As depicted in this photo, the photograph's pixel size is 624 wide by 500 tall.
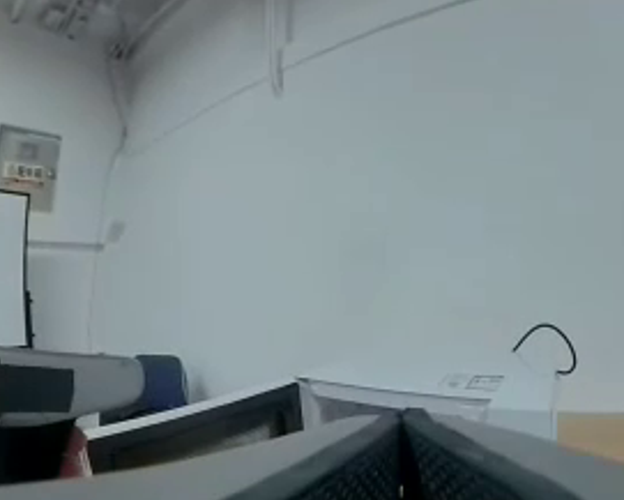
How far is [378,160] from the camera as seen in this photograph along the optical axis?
109.5 centimetres

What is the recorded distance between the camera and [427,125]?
0.99 metres

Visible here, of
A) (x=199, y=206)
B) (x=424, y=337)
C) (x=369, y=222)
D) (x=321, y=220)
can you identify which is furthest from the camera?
(x=199, y=206)

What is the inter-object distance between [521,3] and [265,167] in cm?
111.0

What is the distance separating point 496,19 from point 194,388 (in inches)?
79.27

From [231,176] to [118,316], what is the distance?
1.43 m

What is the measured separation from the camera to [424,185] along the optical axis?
3.241 ft

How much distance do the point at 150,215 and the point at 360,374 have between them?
1.84m

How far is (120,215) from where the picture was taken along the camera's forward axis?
7.694 ft

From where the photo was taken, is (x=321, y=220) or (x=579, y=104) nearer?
(x=579, y=104)

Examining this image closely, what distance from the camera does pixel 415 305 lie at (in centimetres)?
99.4

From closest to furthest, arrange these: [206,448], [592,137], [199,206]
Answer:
[206,448] → [592,137] → [199,206]

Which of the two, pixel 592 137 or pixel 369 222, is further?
pixel 369 222

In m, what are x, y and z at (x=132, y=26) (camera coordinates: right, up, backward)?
(-1.356, 1.533, -2.211)

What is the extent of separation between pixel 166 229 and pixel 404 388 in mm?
1733

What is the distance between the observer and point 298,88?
4.421ft

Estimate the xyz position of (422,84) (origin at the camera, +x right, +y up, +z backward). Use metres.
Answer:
(0.333, 0.536, -1.002)

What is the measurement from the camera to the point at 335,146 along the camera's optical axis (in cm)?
121.0

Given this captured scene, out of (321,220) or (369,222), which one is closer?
(369,222)

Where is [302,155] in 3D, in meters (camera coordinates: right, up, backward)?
(-0.042, 0.354, -1.305)

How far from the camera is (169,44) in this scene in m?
2.13

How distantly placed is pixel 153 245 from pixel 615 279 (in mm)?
2143

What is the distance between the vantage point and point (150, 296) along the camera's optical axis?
2013 mm
